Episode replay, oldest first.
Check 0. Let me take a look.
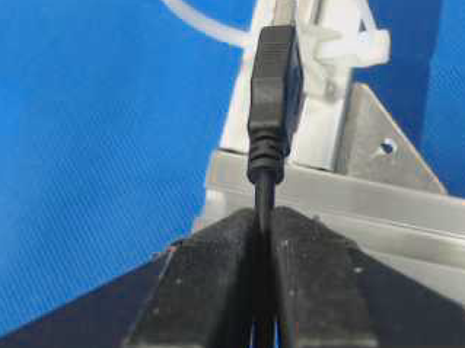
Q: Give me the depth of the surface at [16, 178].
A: It's about 26.5 centimetres away.
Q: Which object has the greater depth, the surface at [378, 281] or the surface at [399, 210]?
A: The farther one is the surface at [399, 210].
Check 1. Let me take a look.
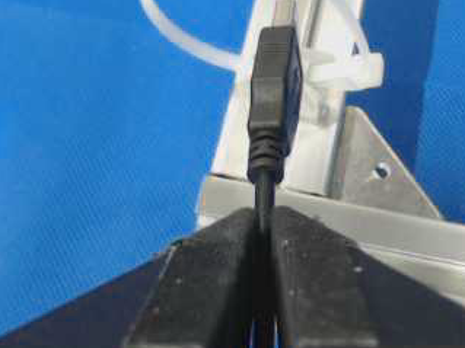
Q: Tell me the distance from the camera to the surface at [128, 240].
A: Somewhere near 25.6 centimetres.
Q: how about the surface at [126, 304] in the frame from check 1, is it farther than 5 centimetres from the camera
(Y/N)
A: Y
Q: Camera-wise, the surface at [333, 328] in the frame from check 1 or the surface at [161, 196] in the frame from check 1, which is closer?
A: The surface at [333, 328] in the frame from check 1, by the look of it.
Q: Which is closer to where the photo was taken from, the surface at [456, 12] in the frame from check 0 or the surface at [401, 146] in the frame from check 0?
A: It's the surface at [401, 146] in the frame from check 0.
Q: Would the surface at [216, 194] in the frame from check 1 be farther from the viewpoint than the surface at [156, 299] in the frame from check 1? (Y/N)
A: Y
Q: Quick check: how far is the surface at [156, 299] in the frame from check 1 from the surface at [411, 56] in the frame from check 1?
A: About 19.8 centimetres, straight-line.
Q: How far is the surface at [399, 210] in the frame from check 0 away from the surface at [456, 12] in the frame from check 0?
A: Best guess: 8.8 centimetres.
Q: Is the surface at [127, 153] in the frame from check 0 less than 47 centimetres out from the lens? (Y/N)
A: Y
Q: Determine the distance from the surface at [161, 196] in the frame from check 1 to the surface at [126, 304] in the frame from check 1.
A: About 16.4 centimetres apart.
